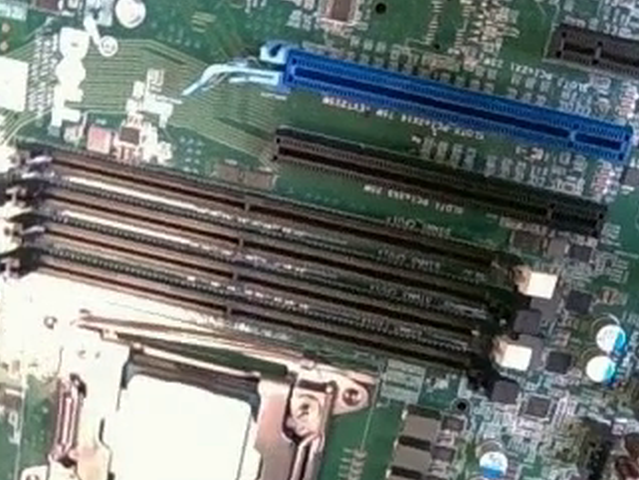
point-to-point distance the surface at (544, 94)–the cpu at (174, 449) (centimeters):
14.6
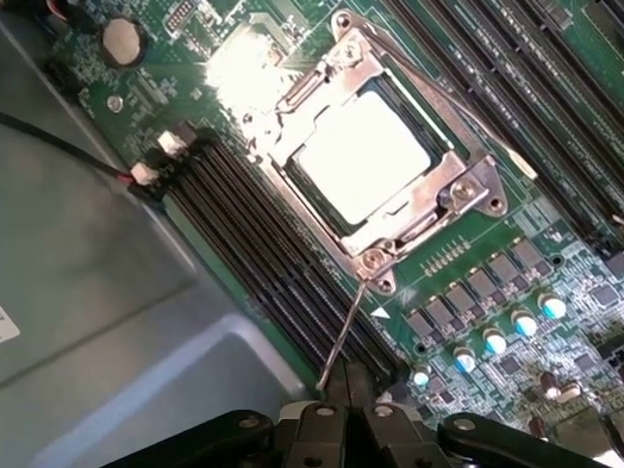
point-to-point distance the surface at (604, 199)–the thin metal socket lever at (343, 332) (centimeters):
11.6
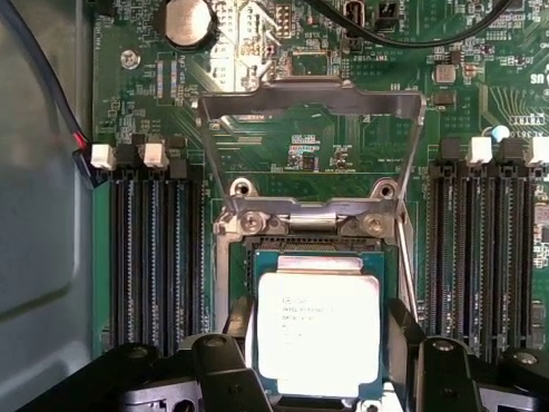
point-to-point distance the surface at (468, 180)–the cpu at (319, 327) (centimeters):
7.7
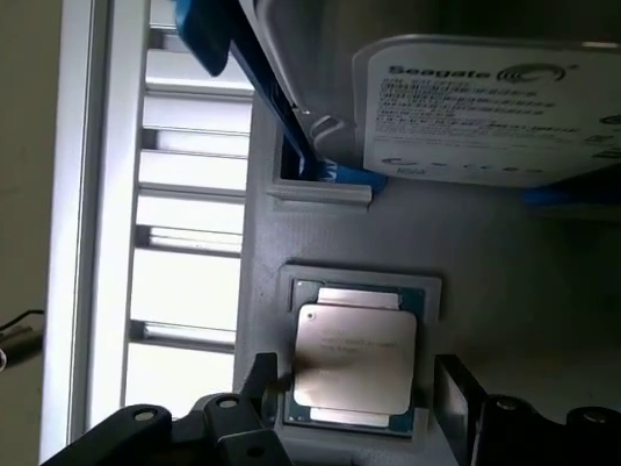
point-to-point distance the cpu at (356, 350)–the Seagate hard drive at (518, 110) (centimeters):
10.8
